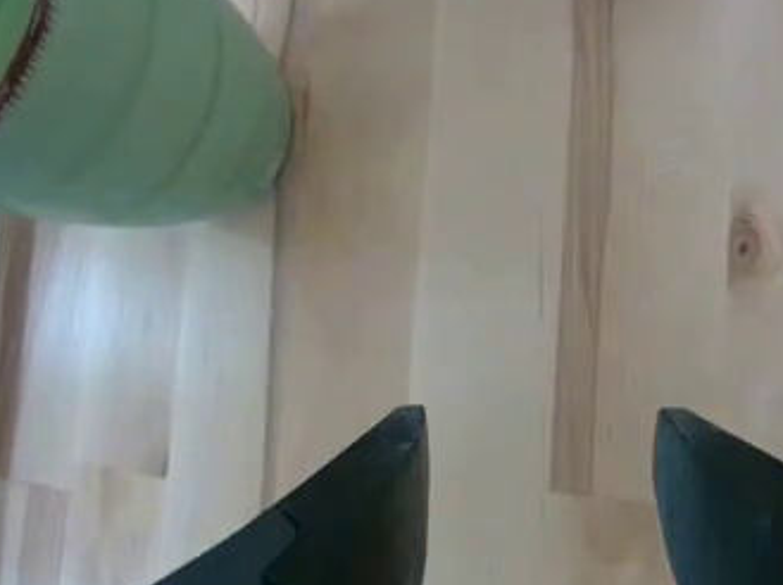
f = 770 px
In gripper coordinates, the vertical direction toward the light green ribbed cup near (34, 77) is up.
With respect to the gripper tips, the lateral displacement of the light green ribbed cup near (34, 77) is 9.8 cm to the left.
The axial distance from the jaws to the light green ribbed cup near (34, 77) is 6.2 cm.
